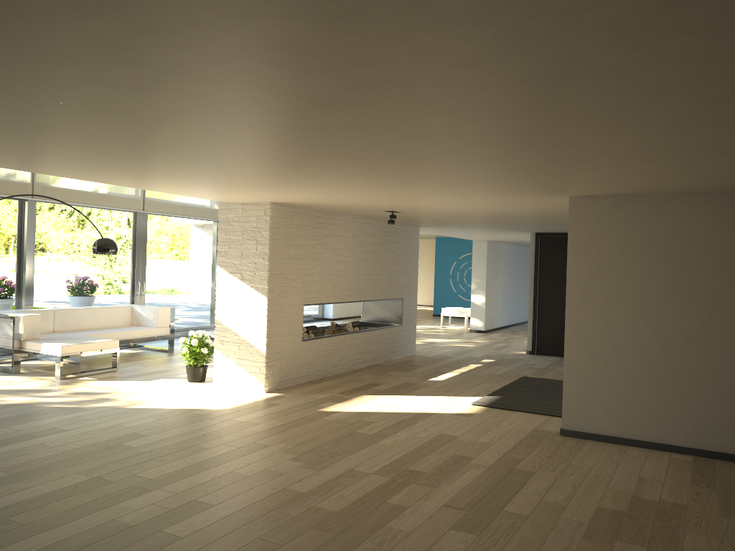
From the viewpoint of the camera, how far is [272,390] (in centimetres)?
659

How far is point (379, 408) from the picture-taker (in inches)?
235

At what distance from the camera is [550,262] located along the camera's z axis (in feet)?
33.1

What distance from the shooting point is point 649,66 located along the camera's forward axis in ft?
6.22

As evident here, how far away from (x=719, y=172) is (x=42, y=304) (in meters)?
8.27

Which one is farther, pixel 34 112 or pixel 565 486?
pixel 565 486

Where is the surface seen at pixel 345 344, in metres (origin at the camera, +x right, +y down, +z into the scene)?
(-0.27, 0.95, 7.88)

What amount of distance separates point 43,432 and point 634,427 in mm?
4501

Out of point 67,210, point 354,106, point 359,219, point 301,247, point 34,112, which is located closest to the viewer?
point 354,106

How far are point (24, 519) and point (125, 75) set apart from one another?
237 centimetres

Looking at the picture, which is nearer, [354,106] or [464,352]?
[354,106]

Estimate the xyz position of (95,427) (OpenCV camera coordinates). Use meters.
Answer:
(-2.13, 1.25, 4.97)

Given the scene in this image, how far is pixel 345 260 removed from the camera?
7831 mm

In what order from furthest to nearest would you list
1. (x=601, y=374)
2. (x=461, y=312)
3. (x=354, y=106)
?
(x=461, y=312) → (x=601, y=374) → (x=354, y=106)

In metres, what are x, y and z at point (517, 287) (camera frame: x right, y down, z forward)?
(3.64, 0.49, 15.48)

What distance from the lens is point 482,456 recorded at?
4.53m

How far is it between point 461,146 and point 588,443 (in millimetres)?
2934

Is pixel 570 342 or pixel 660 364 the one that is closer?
pixel 660 364

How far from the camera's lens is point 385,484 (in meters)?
3.89

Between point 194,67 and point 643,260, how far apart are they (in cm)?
397

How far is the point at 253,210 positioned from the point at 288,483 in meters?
3.41

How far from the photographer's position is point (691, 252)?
4754 millimetres

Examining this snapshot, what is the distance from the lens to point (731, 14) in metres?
1.51
